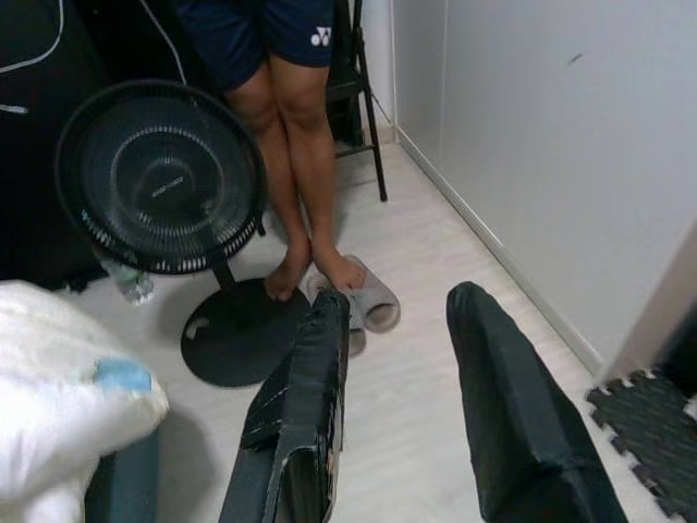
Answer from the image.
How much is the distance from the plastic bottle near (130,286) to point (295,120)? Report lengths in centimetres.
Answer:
63.8cm
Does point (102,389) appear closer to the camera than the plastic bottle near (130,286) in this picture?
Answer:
Yes
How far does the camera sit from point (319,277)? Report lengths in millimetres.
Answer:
1218mm
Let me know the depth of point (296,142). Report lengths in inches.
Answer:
41.0in
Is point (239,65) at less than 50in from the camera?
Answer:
Yes
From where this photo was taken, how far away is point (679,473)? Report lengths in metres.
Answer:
0.773m
